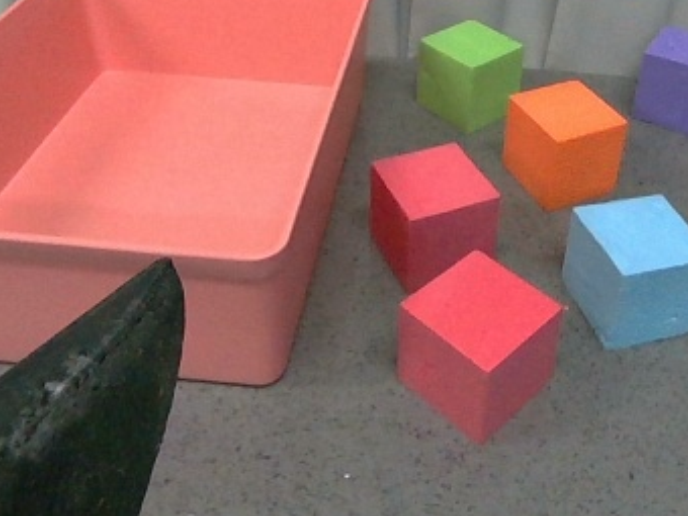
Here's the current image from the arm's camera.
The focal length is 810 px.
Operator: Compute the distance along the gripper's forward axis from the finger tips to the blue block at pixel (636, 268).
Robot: ~10.3 in
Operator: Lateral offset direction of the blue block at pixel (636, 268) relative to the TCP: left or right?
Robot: right
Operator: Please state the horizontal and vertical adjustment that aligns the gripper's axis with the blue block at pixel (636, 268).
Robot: right 3.7 in / down 8.1 in
